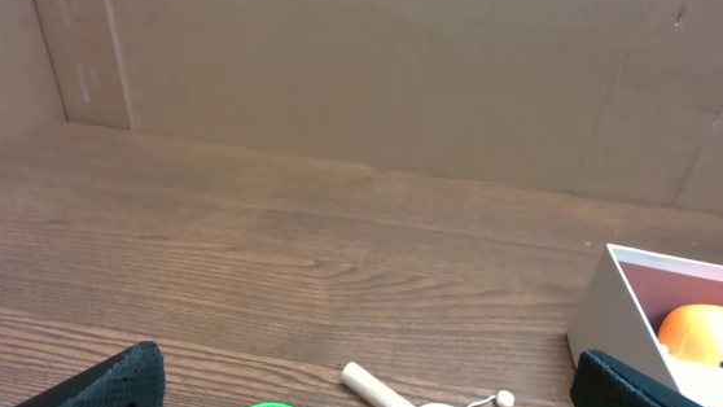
What's the 3D distance the point at (255, 392) to the point at (7, 380)? (in cm) Just the number. Answer: 15.6
how much deeper in the frame is the point at (463, 272) than the point at (7, 380)
(in cm) Just the number. Answer: 14.4
Depth estimate for the point at (255, 392), please. (in cm) Just the number. Answer: 27.5
Looking at this photo, what's the depth of the point at (207, 100)? (in cm) Just the number. Answer: 61.1
Compute the depth of the point at (476, 364) in camera coordinates. (in cm) Just the number. Answer: 31.2
Let me know the depth of the point at (297, 91). (in cm) Just the number. Answer: 58.7
How far away does the point at (283, 300) sit from the point where this was shot? (in cm) Just the number. Answer: 35.5
